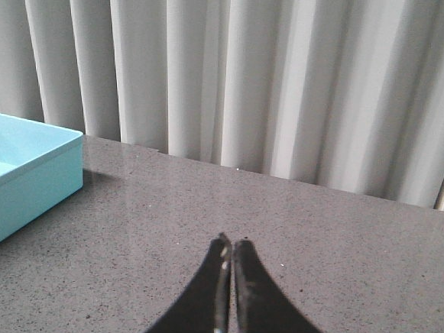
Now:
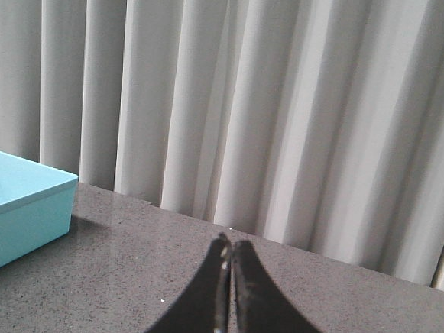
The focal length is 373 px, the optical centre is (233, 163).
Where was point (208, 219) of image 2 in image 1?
[215, 161]
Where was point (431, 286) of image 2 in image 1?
[435, 205]
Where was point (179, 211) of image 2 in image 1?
[186, 155]
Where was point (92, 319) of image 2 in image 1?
[114, 266]
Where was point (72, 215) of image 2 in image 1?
[84, 170]
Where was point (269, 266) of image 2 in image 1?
[276, 202]
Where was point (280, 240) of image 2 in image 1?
[287, 175]
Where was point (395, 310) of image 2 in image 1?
[398, 234]
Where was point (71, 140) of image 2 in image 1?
[71, 94]
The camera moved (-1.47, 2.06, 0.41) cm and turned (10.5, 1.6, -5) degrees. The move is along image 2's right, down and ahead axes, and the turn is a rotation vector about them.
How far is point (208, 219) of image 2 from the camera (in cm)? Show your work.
In image 1: (215, 161)
Lens distortion: small
Corrected for the turn = (215, 161) rotated by (-10.5, -1.6, 5) degrees = (201, 228)
Parallax in y = 228 − 219 = 9 px, too small to triangulate
Estimated depth ≈ 79.8 cm
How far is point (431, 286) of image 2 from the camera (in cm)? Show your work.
In image 1: (435, 205)
Lens distortion: small
Corrected for the turn = (435, 205) rotated by (-10.5, -1.6, 5) degrees = (422, 293)
Parallax in x = 422 − 431 = -9 px, too small to triangulate
Estimated depth ≈ 67.1 cm
